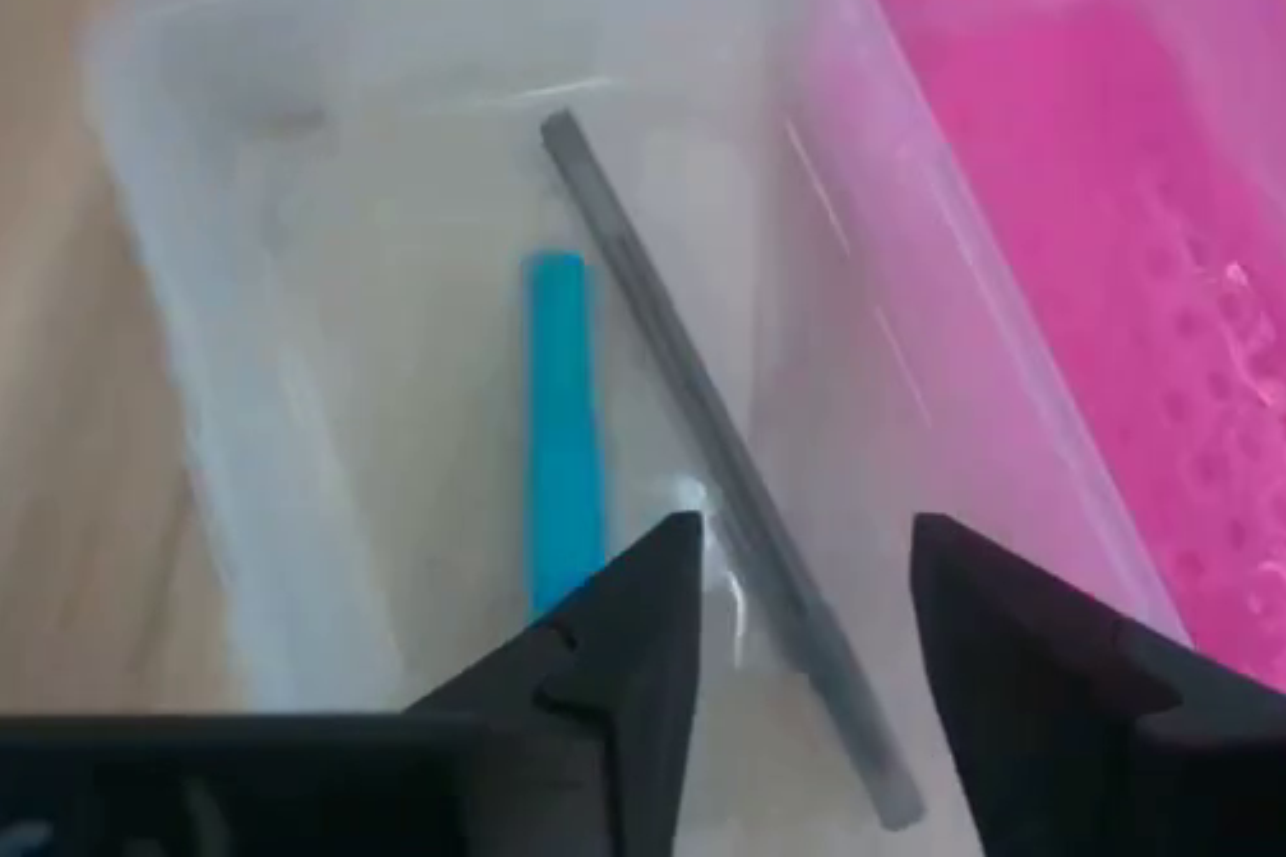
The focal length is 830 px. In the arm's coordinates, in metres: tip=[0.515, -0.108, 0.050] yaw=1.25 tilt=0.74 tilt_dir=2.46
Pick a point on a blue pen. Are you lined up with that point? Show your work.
Blue pen: pixel (570, 424)
Spot straight below the gripper: (697, 589)
Offset right in the picture ≈ -0.027 m
Offset up in the picture ≈ 0.027 m
Picture right, in the arm's axes = (cos(yaw), sin(yaw)) = (cos(1.25), sin(1.25)) = (0.315, 0.949)
Picture up, in the arm's axes = (-sin(yaw), cos(yaw)) = (-0.949, 0.315)
Move = offset right × picture right + offset up × picture up = -0.027 × (0.315, 0.949) + 0.027 × (-0.949, 0.315) = (-0.034, -0.017) m
Target = tip + move = (0.515, -0.108) + (-0.034, -0.017) = (0.481, -0.125) m
Distance to move = √((-0.034)² + (-0.017)²) = 0.038 m
Lined up (within 0.02 m)? 0.038 ≥ 0.02, so no
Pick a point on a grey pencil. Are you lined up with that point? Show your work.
Grey pencil: pixel (715, 460)
Spot straight below the gripper: (697, 589)
Offset right in the picture ≈ 0.003 m
Offset up in the picture ≈ 0.025 m
Picture right, in the arm's axes = (cos(yaw), sin(yaw)) = (cos(1.25), sin(1.25)) = (0.315, 0.949)
Picture up, in the arm's axes = (-sin(yaw), cos(yaw)) = (-0.949, 0.315)
Move = offset right × picture right + offset up × picture up = 0.003 × (0.315, 0.949) + 0.025 × (-0.949, 0.315) = (-0.023, 0.011) m
Target = tip + move = (0.515, -0.108) + (-0.023, 0.011) = (0.492, -0.097) m
Distance to move = √((-0.023)² + 0.011²) = 0.025 m
Lined up (within 0.02 m)? 0.025 ≥ 0.02, so no
